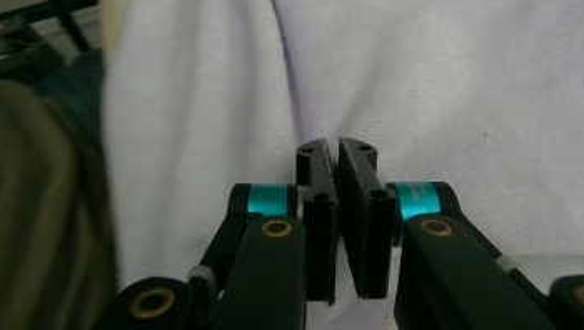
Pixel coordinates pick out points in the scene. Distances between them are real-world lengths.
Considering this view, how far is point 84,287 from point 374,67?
209 millimetres

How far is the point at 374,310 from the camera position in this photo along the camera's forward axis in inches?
4.57

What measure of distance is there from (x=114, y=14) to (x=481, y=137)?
22.1cm

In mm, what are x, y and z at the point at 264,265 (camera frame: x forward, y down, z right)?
(62, 17, -5)

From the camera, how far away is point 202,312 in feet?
0.205

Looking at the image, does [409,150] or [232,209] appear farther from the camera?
[409,150]

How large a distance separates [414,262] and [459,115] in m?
0.118

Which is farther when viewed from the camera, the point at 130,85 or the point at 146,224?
the point at 130,85

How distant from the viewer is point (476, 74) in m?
0.174

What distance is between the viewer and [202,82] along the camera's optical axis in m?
0.178

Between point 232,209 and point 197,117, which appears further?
point 197,117

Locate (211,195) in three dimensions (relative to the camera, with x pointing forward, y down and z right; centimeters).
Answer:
(15.0, 1.3, -3.3)

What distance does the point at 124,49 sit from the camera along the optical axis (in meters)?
0.196

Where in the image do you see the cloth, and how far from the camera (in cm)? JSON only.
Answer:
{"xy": [459, 64], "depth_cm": 17.6}

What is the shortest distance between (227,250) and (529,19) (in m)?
0.199

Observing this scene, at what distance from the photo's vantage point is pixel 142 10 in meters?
0.206

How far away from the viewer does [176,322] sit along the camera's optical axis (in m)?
0.053

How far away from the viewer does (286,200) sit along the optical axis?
8.9 centimetres
